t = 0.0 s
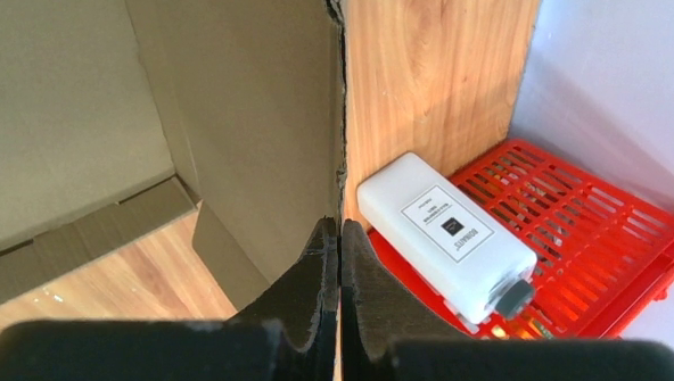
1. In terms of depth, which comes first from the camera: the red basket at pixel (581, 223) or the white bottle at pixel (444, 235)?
the white bottle
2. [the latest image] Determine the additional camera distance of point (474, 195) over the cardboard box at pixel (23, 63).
0.34m
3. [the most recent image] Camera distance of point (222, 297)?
0.46m
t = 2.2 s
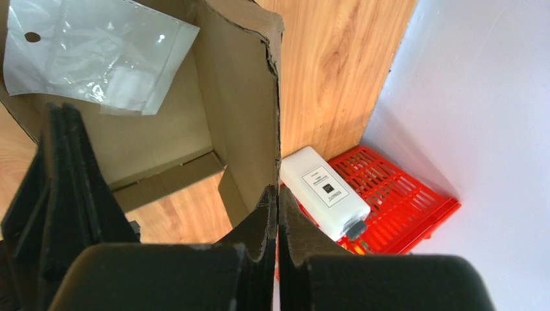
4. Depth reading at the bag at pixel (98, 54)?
0.19m
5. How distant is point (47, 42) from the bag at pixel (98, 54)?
0.03m
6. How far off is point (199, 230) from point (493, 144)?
0.52m
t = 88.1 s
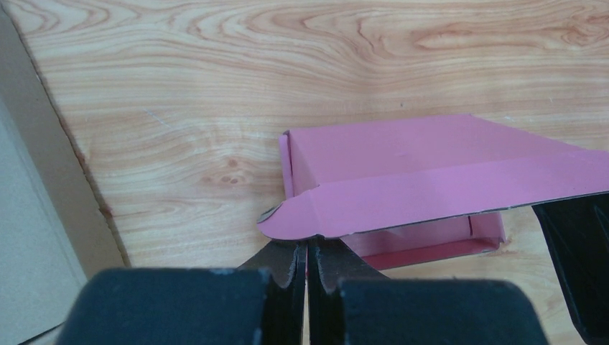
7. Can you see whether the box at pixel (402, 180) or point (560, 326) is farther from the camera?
point (560, 326)
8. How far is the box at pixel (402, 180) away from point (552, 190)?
0.05m
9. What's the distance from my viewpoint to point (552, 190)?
0.11m
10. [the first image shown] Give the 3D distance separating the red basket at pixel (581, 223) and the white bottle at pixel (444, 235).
0.19m
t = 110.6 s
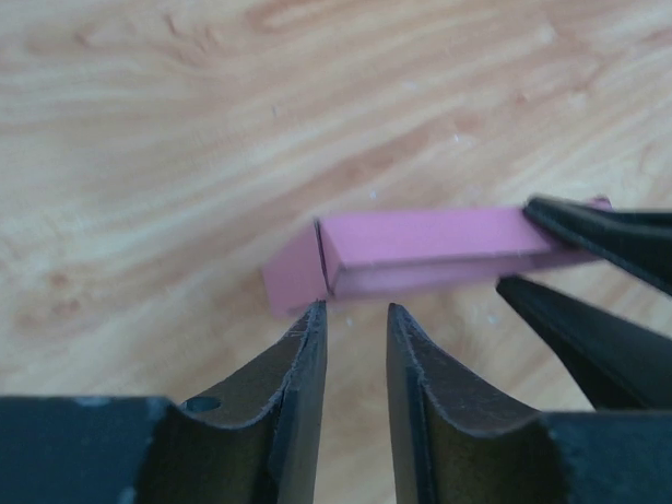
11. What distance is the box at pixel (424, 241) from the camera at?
0.15m
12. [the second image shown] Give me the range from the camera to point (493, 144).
0.45m
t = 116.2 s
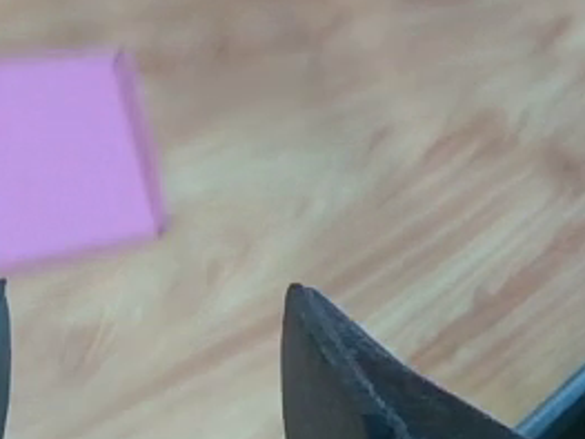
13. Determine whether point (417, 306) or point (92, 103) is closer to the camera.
point (92, 103)
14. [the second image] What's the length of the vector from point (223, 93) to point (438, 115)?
0.44m
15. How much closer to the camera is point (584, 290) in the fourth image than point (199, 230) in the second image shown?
0.23m
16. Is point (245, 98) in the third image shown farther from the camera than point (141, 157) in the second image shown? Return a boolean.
false
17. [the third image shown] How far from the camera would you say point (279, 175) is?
0.20m
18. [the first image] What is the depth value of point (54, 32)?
0.23m
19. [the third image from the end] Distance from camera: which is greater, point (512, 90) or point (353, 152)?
point (512, 90)
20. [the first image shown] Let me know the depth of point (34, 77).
0.23m
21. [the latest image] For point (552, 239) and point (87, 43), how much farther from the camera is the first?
0.21m
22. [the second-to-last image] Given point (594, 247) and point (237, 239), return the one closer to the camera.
point (594, 247)
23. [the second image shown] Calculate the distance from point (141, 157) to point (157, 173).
0.03m
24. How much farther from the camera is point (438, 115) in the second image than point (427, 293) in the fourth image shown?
0.26m
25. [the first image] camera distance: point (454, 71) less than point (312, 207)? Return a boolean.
false
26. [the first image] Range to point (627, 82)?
0.48m
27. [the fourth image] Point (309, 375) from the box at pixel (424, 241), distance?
0.07m
